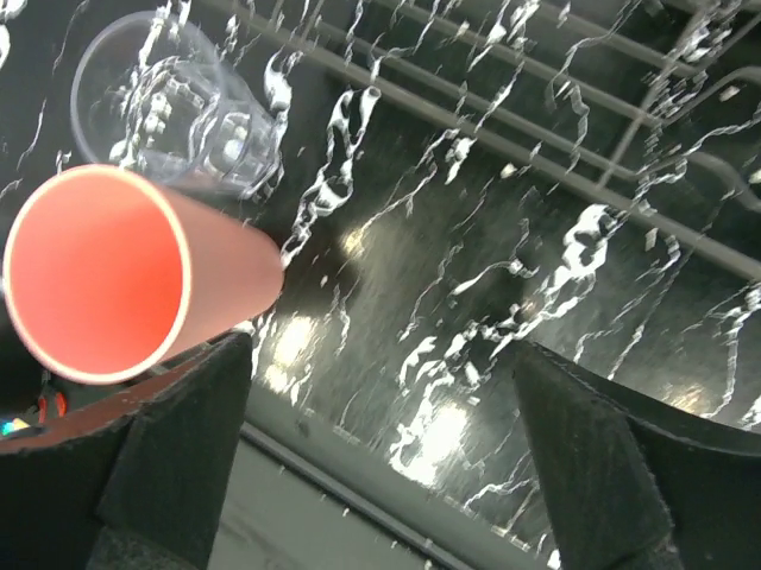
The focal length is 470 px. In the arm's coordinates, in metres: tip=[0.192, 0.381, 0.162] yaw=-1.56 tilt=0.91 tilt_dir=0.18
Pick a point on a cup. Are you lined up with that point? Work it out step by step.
Cup: at (125, 272)
Spot straight below the gripper: (432, 325)
Error right in the image ≈ -0.148 m
Error up in the image ≈ 0.032 m
Image right, in the arm's axes = (cos(yaw), sin(yaw)) = (cos(-1.56), sin(-1.56)) = (0.011, -1.000)
Image up, in the arm's axes = (-sin(yaw), cos(yaw)) = (1.000, 0.011)
Move = error right × image right + error up × image up = -0.148 × (0.011, -1.000) + 0.032 × (1.000, 0.011) = (0.030, 0.148) m
Goal = tip + move = (0.192, 0.381) + (0.030, 0.148) = (0.222, 0.529) m
Distance to move = √(0.030² + 0.148²) = 0.151 m
Lined up (within 0.02 m)? 0.151 ≥ 0.02, so no
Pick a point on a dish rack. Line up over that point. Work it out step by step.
Dish rack: at (307, 38)
Spot straight below the gripper: (432, 325)
Error right in the image ≈ -0.077 m
Error up in the image ≈ 0.185 m
Image right, in the arm's axes = (cos(yaw), sin(yaw)) = (cos(-1.56), sin(-1.56)) = (0.011, -1.000)
Image up, in the arm's axes = (-sin(yaw), cos(yaw)) = (1.000, 0.011)
Move = error right × image right + error up × image up = -0.077 × (0.011, -1.000) + 0.185 × (1.000, 0.011) = (0.184, 0.079) m
Goal = tip + move = (0.192, 0.381) + (0.184, 0.079) = (0.376, 0.460) m
Distance to move = √(0.184² + 0.079²) = 0.200 m
Lined up already (within 0.02 m)? 0.200 ≥ 0.02, so no
